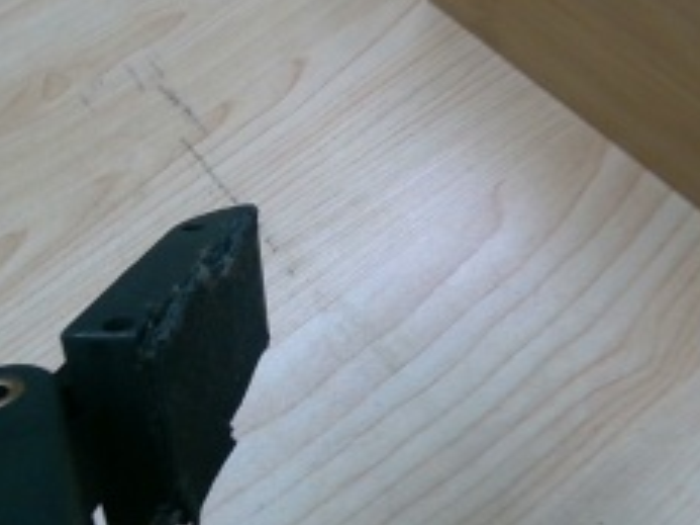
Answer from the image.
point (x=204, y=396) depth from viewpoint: 8.5 cm
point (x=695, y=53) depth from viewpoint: 16.3 cm
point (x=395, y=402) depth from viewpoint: 18.6 cm
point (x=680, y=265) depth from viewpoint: 18.9 cm
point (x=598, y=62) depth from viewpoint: 19.8 cm
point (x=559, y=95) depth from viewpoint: 22.5 cm
